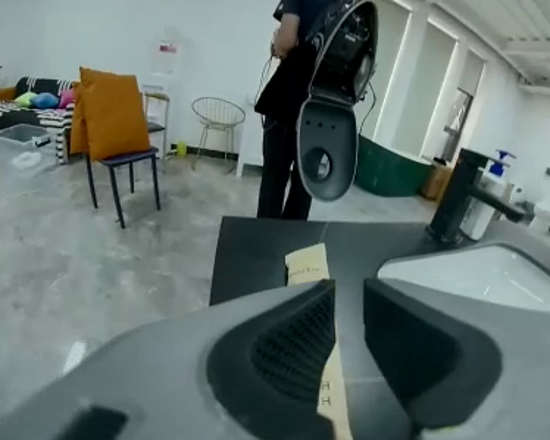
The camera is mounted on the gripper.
1. How distant is pixel (146, 253) from pixel (368, 159)?
(A) 3.20 m (B) 2.26 m (C) 1.12 m (D) 1.59 m
B
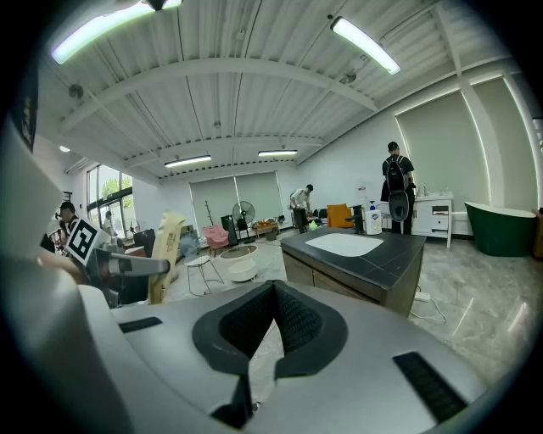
2. How distant is pixel (216, 174) from pixel (213, 235)?
(A) 2.37 m (B) 0.62 m (C) 1.21 m (D) 0.32 m
A
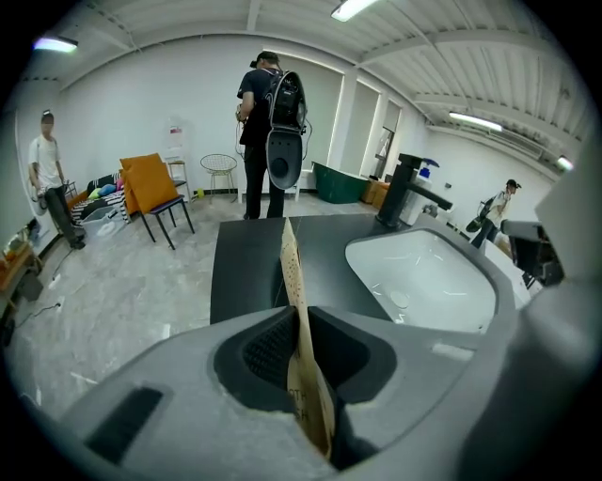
3. How distant is pixel (355, 132) from pixel (322, 123)?
(A) 0.49 m (B) 0.86 m
B
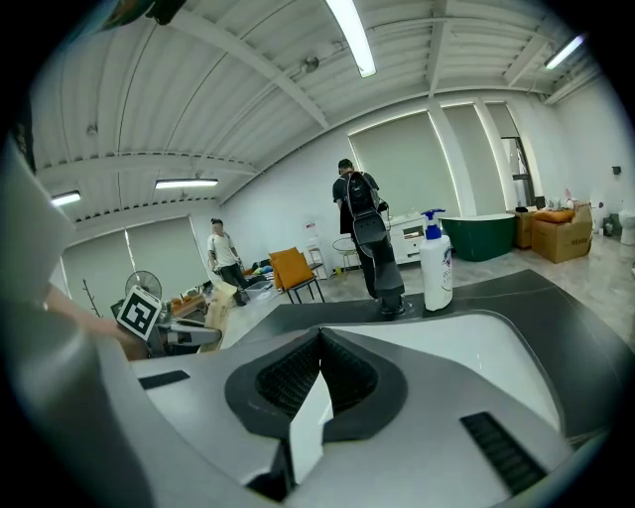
4. How distant is pixel (304, 316) from pixel (272, 280)?
(A) 5.42 m (B) 2.74 m (C) 1.38 m
B
